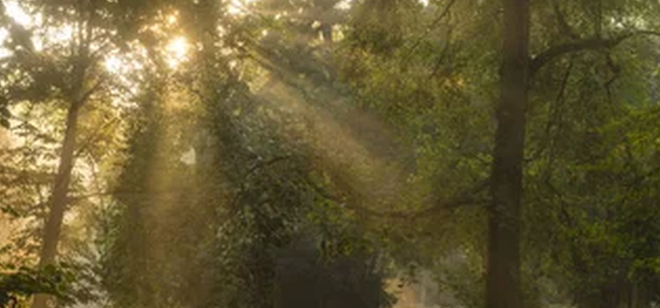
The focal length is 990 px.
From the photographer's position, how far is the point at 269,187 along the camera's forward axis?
17728mm

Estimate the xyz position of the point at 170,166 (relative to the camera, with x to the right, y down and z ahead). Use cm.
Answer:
(-338, 27, 2132)

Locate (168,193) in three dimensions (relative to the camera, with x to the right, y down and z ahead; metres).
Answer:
(-3.31, 0.82, 20.58)

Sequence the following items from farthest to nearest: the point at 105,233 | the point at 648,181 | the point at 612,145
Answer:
the point at 105,233 → the point at 612,145 → the point at 648,181

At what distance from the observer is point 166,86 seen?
21.9 meters

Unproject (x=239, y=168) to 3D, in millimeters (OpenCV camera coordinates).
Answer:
(-1637, 271, 18210)

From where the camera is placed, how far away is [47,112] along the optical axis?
79.8 feet

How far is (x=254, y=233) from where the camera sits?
58.0ft

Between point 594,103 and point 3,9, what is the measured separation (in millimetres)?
13235

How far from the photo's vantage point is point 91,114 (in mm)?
24541

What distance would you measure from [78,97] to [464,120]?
27.7ft

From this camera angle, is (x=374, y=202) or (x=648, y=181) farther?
(x=374, y=202)

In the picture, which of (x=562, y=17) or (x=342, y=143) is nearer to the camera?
(x=562, y=17)

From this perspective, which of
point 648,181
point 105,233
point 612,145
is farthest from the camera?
point 105,233

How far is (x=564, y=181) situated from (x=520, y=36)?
17.0 feet

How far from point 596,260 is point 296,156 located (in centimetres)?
743

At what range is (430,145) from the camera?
80.8ft

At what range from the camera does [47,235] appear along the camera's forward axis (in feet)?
71.9

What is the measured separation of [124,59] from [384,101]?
19.0ft

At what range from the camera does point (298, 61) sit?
3360 centimetres

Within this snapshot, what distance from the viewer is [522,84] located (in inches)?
745

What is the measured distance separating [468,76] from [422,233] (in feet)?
13.4

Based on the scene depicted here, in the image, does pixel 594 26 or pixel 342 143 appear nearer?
pixel 594 26
